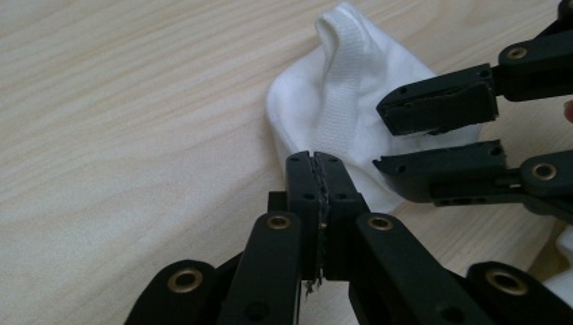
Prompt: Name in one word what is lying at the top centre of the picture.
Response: Fabric

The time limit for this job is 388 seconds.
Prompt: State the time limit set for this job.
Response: 388 seconds

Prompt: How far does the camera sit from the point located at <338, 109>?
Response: 118 mm

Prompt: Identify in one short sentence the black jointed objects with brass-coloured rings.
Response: They are gripper fingers.

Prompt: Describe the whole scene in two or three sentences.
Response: A crumpled piece of white fabric with a ribbed band lies on a pale wood-grain surface. One black gripper reaches up from the bottom of the view with its fingers together, and another comes in from the right with its jaws apart. Some more white material shows at the lower right edge.

